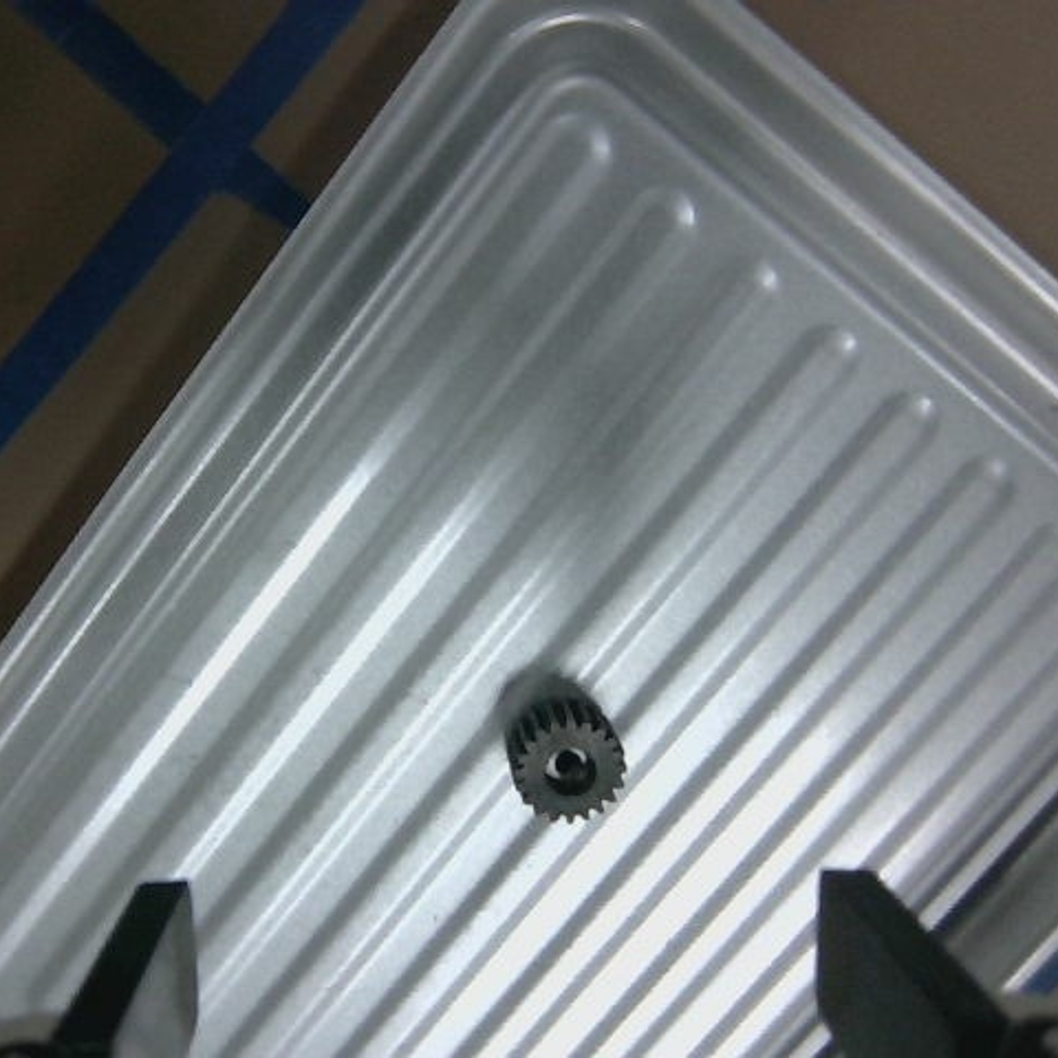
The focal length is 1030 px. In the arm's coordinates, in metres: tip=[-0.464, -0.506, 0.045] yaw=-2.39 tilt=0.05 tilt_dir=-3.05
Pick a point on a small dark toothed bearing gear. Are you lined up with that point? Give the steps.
Small dark toothed bearing gear: pixel (563, 743)
Going straight down, the gripper lands at: (475, 788)
Offset right in the picture ≈ 0.016 m
Offset up in the picture ≈ 0.014 m
Picture right, in the arm's axes = (cos(yaw), sin(yaw)) = (cos(-2.39), sin(-2.39)) = (-0.731, -0.683)
Picture up, in the arm's axes = (-sin(yaw), cos(yaw)) = (0.683, -0.731)
Move = offset right × picture right + offset up × picture up = 0.016 × (-0.731, -0.683) + 0.014 × (0.683, -0.731) = (-0.002, -0.021) m
New position = tip + move = (-0.464, -0.506) + (-0.002, -0.021) = (-0.466, -0.527) m
Distance to move = √((-0.002)² + (-0.021)²) = 0.021 m
Lined up (within 0.02 m)? 0.021 ≥ 0.02, so no
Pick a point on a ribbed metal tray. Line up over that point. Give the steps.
Ribbed metal tray: pixel (631, 384)
Going straight down, the gripper lands at: (475, 788)
Offset right in the picture ≈ 0.029 m
Offset up in the picture ≈ 0.080 m
Picture right, in the arm's axes = (cos(yaw), sin(yaw)) = (cos(-2.39), sin(-2.39)) = (-0.731, -0.683)
Picture up, in the arm's axes = (-sin(yaw), cos(yaw)) = (0.683, -0.731)
Move = offset right × picture right + offset up × picture up = 0.029 × (-0.731, -0.683) + 0.080 × (0.683, -0.731) = (0.033, -0.078) m
New position = tip + move = (-0.464, -0.506) + (0.033, -0.078) = (-0.431, -0.584) m
Distance to move = √(0.033² + (-0.078)²) = 0.085 m
Lined up before moving (within 0.02 m)? 0.085 ≥ 0.02, so no
